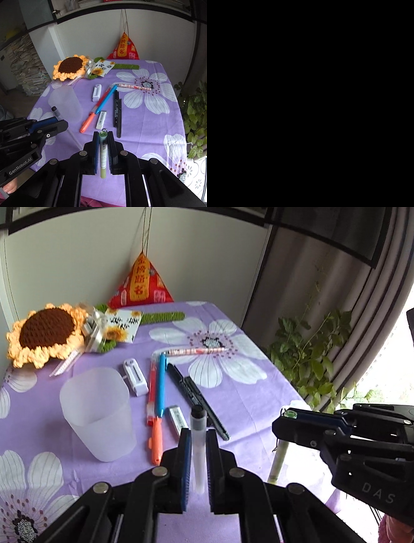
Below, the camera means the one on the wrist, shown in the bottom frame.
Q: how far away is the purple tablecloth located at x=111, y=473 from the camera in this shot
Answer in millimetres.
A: It's about 191 millimeters away.
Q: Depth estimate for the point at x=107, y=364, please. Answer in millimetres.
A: Estimated at 318 millimeters.
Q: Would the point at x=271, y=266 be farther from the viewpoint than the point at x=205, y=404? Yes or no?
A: Yes.
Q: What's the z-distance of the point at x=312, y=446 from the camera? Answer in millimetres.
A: Its depth is about 107 millimeters.
